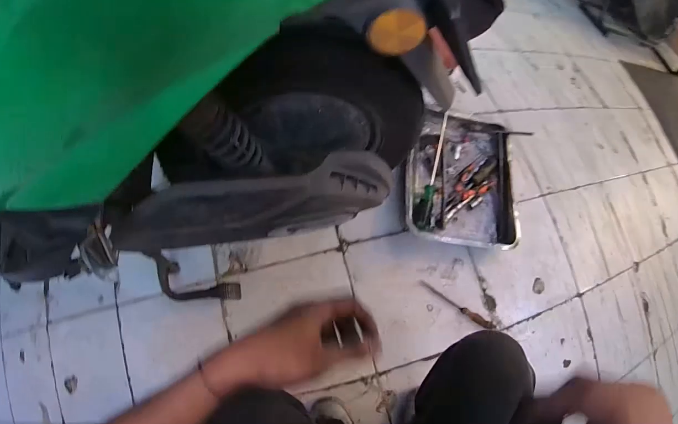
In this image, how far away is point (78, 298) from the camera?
2.294 ft

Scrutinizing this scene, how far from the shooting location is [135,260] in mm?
755

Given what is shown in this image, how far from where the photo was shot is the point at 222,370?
0.234 meters

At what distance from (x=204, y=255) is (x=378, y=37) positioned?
2.140 ft

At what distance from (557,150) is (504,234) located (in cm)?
41.5

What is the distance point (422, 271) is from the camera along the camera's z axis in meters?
0.757

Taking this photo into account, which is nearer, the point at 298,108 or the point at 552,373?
the point at 298,108

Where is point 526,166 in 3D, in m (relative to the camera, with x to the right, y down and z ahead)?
(0.536, -0.144, 0.866)

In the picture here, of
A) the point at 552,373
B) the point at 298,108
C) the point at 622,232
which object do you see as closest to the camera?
the point at 298,108

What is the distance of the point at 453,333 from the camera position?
705 millimetres

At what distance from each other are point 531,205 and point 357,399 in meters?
0.670

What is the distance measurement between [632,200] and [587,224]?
31.3cm

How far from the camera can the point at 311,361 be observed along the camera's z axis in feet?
0.825

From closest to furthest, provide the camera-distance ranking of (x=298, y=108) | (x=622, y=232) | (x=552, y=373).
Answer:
(x=298, y=108) → (x=552, y=373) → (x=622, y=232)

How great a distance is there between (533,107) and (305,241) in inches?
34.54

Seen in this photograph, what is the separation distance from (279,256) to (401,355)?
35.4cm

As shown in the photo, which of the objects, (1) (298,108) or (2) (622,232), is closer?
(1) (298,108)

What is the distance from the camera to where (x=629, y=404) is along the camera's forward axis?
13.6 centimetres

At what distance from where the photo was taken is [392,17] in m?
0.268

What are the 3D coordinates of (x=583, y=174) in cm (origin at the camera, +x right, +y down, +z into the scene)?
(77.9, -14.8, 88.1)

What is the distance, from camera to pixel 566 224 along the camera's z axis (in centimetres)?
81.1

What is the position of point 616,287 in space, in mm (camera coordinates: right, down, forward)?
(831, 194, 743)
